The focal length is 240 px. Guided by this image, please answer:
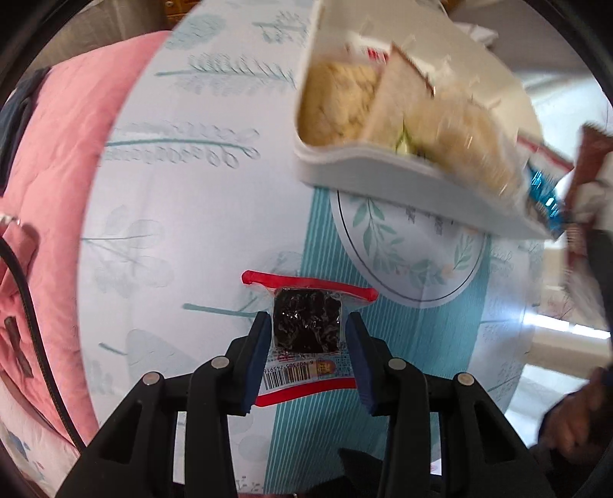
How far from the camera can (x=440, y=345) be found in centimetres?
21.2

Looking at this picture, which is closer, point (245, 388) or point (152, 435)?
point (152, 435)

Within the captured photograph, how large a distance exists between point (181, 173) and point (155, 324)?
0.123m

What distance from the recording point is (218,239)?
0.553ft

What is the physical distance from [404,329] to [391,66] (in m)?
0.231

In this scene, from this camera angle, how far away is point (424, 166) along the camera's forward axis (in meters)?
0.104

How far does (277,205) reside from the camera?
0.581ft

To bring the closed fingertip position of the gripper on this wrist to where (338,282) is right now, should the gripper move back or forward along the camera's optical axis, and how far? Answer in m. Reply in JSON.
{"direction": "forward", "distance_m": 0.056}

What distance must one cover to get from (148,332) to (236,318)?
79 mm

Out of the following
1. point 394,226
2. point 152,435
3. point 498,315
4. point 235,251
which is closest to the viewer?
point 152,435

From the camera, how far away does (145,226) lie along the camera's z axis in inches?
6.14

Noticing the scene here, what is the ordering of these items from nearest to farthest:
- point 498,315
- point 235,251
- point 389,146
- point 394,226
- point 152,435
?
point 152,435 < point 389,146 < point 235,251 < point 394,226 < point 498,315

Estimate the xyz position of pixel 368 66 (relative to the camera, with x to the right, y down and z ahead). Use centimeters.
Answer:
(5.1, -15.4, 13.7)

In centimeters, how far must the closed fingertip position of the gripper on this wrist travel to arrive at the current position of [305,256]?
6.4

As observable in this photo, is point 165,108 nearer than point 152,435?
No

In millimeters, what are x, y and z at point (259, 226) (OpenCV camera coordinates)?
(-34, -25, 175)

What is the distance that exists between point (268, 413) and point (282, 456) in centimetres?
6.5

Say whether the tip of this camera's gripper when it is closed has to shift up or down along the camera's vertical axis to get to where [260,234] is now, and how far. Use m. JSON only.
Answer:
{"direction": "up", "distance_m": 0.054}

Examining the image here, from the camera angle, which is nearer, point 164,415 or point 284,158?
point 164,415

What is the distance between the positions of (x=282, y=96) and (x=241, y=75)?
0.050 metres

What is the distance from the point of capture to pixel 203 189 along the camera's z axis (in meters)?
0.166

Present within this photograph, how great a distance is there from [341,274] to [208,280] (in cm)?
10.4

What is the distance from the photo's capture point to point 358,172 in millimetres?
130

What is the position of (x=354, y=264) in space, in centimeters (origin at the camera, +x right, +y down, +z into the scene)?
(4.1, 0.4, 19.0)

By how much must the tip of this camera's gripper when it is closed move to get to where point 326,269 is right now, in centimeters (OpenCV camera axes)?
(1.7, -2.8, 5.5)

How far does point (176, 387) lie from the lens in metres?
0.065

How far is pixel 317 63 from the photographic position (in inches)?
5.13
